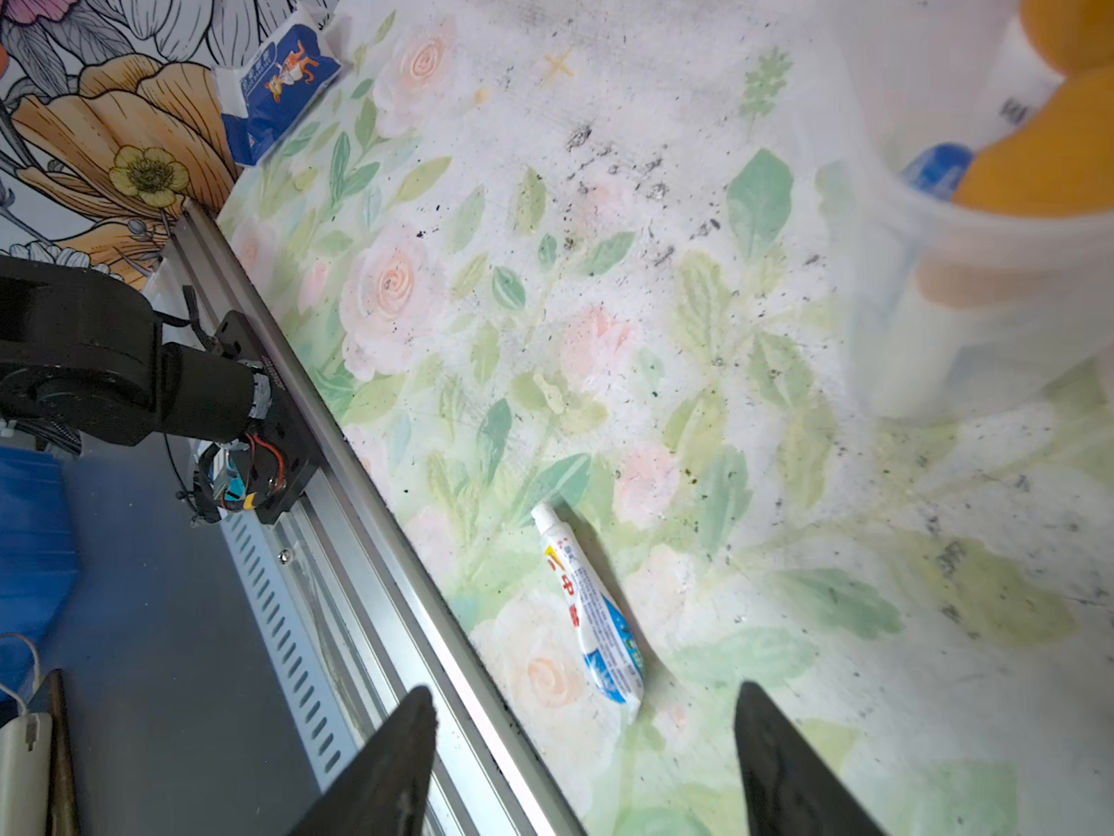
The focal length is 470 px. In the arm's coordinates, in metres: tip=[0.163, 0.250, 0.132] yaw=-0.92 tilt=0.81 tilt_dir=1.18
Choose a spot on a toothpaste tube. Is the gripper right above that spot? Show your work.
Toothpaste tube: at (594, 614)
Where the gripper would land: (719, 619)
Error right in the picture ≈ -0.054 m
Error up in the picture ≈ 0.001 m
Picture right, in the arm's axes = (cos(yaw), sin(yaw)) = (cos(-0.92), sin(-0.92)) = (0.606, -0.796)
Picture up, in the arm's axes = (-sin(yaw), cos(yaw)) = (0.796, 0.606)
Move = error right * picture right + error up * picture up = -0.054 * (0.606, -0.796) + 0.001 * (0.796, 0.606) = (-0.032, 0.044) m
New position = tip + move = (0.163, 0.250) + (-0.032, 0.044) = (0.131, 0.294) m
Length of the move = sqrt((-0.032)^2 + 0.044^2) = 0.054 m
Lined up (within 0.02 m)? 0.054 >= 0.02, so no
